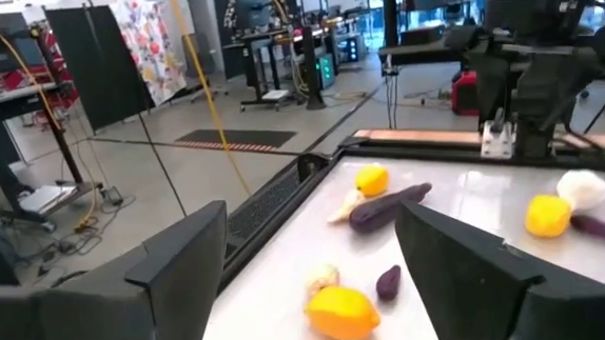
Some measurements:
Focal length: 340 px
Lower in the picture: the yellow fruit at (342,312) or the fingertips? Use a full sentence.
The yellow fruit at (342,312) is lower in the picture.
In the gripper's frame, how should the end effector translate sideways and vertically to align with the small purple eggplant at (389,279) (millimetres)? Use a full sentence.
In the gripper's frame, pointing the fingers straight at the small purple eggplant at (389,279) calls for a shift of 113 mm right and 215 mm down.
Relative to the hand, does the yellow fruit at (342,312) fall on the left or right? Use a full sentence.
For alignment with the yellow fruit at (342,312), the direction of travel is right.
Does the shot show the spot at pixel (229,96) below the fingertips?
No.
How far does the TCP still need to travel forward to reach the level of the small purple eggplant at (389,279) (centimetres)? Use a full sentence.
The fingertips would draw level with the small purple eggplant at (389,279) after a forward move of 23.7 cm.
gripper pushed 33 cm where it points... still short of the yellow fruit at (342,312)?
No.
